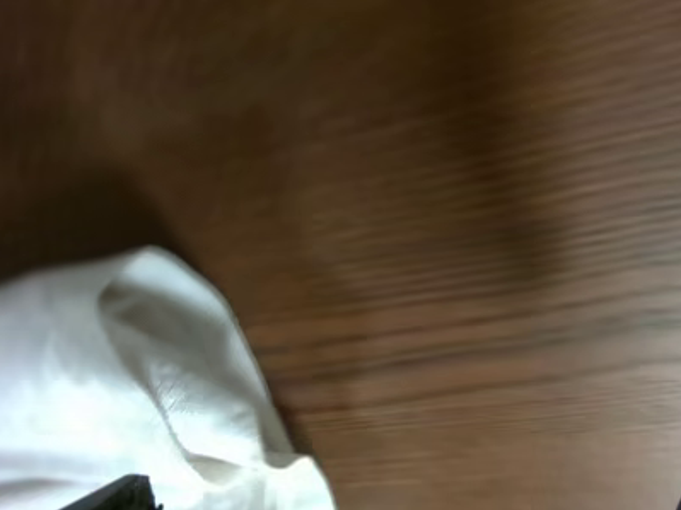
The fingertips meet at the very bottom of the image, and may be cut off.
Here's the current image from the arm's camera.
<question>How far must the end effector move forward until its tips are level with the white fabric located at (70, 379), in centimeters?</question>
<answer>Around 4.8cm.</answer>
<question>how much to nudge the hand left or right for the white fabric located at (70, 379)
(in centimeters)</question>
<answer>Left 8.9cm.</answer>
